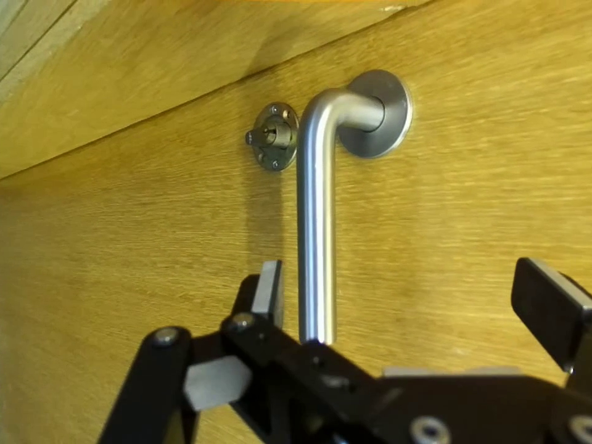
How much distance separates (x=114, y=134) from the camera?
0.52 m

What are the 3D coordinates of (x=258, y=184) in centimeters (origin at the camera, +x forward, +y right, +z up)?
(32.9, -2.7, 2.8)

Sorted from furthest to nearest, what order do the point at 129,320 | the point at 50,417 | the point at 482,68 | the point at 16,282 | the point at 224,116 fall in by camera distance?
the point at 16,282, the point at 50,417, the point at 129,320, the point at 224,116, the point at 482,68

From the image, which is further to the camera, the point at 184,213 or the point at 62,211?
the point at 62,211

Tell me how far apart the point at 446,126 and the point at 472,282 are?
77 millimetres

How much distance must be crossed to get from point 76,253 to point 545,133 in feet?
1.97

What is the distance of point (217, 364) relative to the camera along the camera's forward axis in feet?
0.36

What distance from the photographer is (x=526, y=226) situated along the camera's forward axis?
0.628ft

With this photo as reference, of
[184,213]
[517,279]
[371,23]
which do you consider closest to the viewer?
[517,279]

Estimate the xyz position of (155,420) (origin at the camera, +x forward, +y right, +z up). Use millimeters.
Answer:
(84, -26, -37)

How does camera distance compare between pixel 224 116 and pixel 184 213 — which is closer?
pixel 224 116

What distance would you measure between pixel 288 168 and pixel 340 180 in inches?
1.92

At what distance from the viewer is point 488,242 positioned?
20.4 cm

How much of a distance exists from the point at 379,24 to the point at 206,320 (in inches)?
10.70

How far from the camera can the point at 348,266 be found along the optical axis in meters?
0.27

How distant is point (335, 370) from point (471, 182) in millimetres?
149

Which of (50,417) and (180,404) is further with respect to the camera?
(50,417)

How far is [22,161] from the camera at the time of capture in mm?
691

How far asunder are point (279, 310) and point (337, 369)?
0.04 meters

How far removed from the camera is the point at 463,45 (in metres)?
0.21

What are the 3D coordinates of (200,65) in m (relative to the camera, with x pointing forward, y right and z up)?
(0.302, -0.063, 0.104)

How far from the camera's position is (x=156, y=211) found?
44.9 cm

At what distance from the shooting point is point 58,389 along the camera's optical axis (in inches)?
27.63
